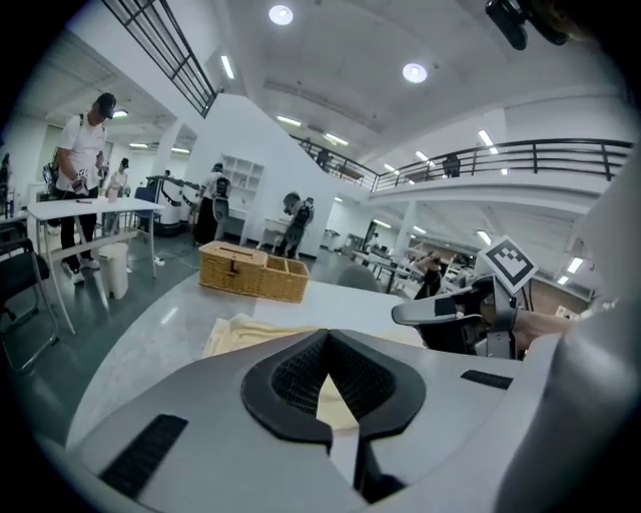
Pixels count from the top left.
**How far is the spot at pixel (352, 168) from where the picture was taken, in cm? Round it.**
approx. 548 centimeters

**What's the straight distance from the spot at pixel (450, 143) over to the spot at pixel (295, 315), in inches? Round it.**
approx. 276 inches

